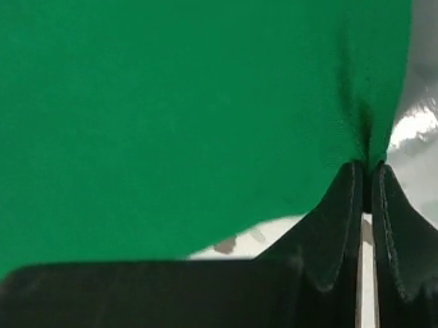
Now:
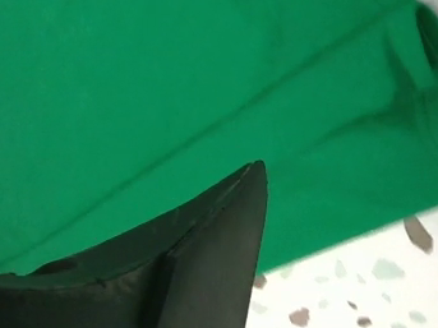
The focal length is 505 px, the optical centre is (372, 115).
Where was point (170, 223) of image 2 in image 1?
on the gripper
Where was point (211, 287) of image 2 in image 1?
on the gripper
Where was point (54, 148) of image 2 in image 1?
out of view
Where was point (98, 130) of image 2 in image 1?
out of view
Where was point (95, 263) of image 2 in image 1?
on the gripper
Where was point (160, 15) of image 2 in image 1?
out of view
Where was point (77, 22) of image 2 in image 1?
out of view
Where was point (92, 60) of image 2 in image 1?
out of view
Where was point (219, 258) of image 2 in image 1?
on the gripper
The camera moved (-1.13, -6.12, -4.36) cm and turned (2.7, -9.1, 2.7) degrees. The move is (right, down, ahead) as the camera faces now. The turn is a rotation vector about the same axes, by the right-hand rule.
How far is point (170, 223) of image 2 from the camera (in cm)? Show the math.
Same point in image 1: it moves with the camera, so can't triangulate
Depth by eye ≈ 9.5 cm
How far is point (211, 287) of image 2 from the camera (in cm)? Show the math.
Same point in image 1: it moves with the camera, so can't triangulate
Depth by eye ≈ 9.8 cm
